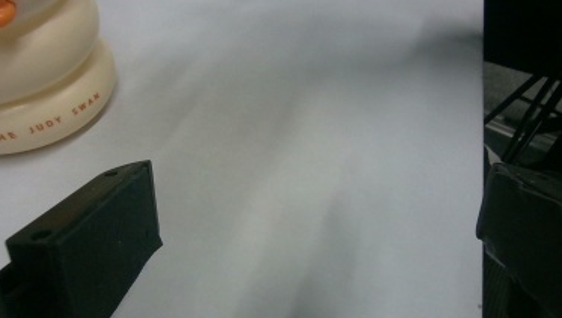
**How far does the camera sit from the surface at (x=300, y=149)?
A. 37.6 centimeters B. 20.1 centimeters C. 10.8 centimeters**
B. 20.1 centimeters

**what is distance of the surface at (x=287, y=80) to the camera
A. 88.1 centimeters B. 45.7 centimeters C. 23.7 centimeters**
C. 23.7 centimeters

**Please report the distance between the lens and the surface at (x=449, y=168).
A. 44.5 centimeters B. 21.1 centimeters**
B. 21.1 centimeters

